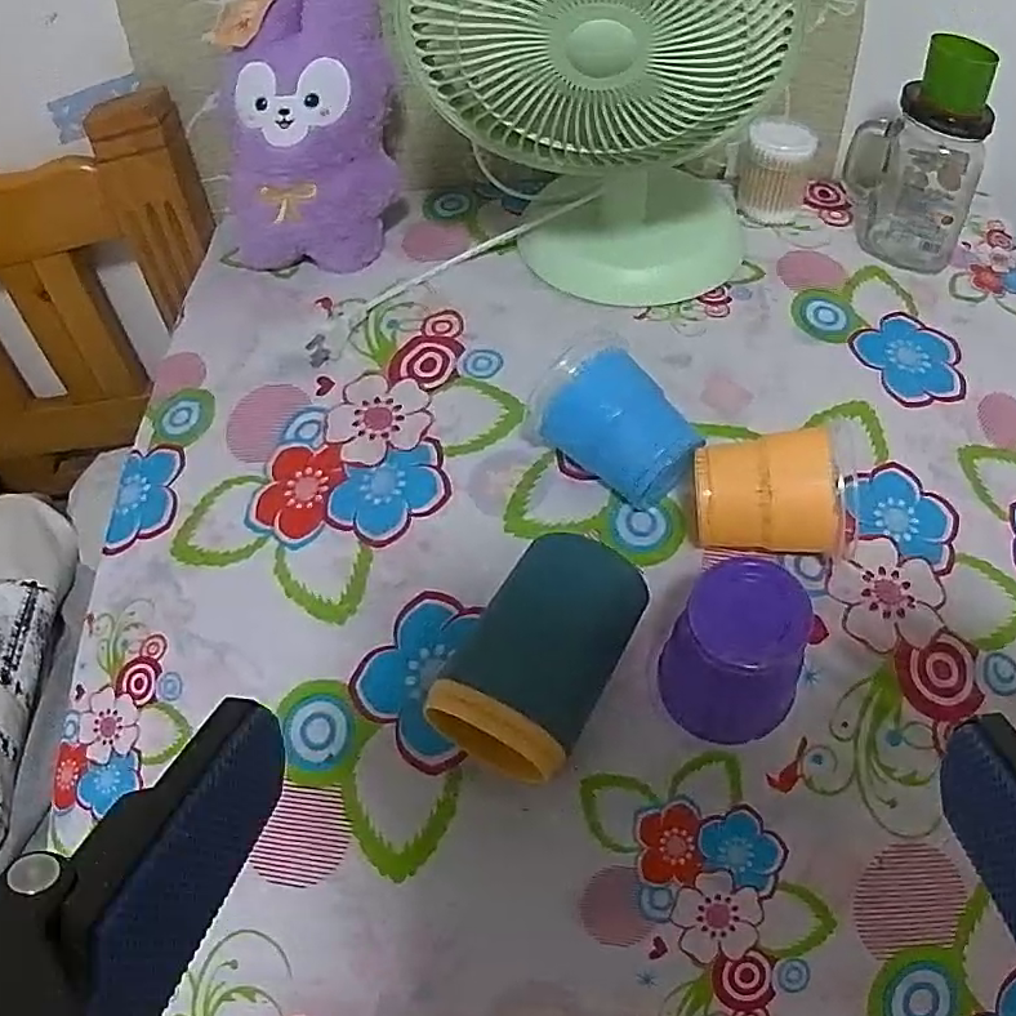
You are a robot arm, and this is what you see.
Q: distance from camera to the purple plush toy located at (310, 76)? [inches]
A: 19.2
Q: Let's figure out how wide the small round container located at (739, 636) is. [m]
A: 0.057
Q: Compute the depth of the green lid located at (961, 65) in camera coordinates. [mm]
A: 465
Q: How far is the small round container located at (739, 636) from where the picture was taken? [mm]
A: 321
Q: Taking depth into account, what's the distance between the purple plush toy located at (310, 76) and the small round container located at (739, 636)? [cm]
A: 47.4
